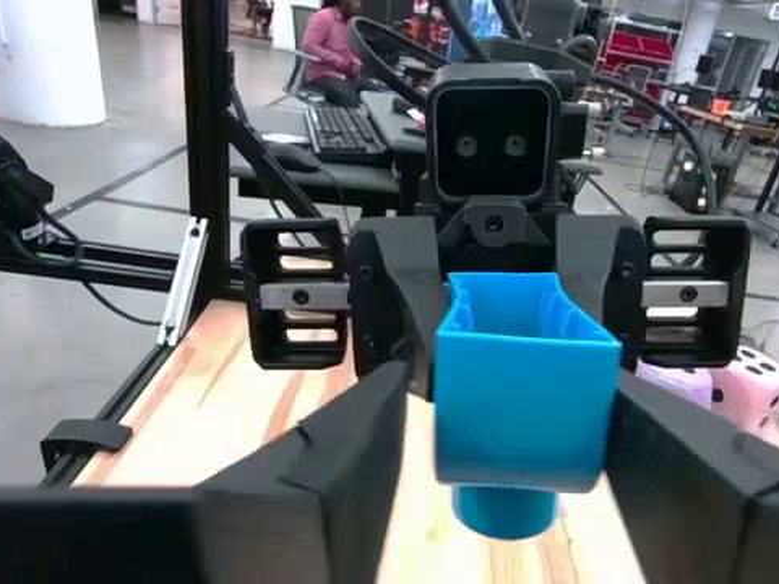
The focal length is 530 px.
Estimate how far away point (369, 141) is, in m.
1.15
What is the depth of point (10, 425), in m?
1.58
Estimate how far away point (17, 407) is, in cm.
164.2
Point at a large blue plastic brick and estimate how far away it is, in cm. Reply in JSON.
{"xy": [528, 357], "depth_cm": 9.0}
